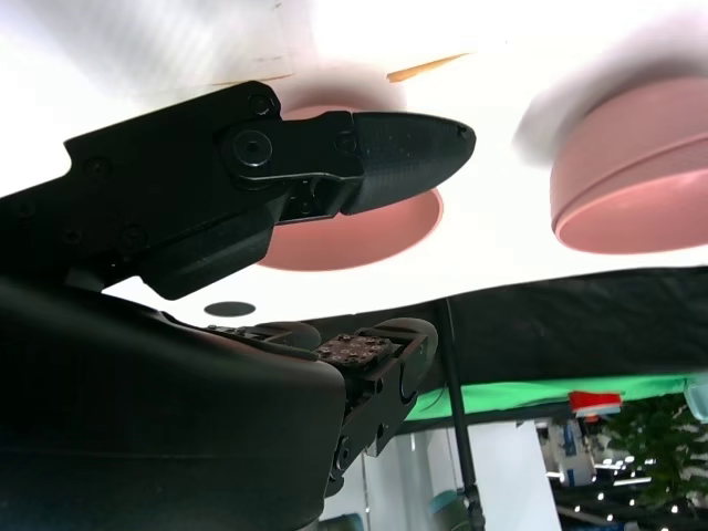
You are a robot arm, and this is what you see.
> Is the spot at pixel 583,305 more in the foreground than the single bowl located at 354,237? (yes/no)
No.
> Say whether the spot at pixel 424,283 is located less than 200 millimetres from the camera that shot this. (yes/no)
No.
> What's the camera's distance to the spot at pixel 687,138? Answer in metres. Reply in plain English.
Looking through the camera, the spot at pixel 687,138 is about 0.209 metres away.
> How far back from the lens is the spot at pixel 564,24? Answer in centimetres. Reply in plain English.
Along the camera's viewing axis, the spot at pixel 564,24 is 20.5 centimetres out.
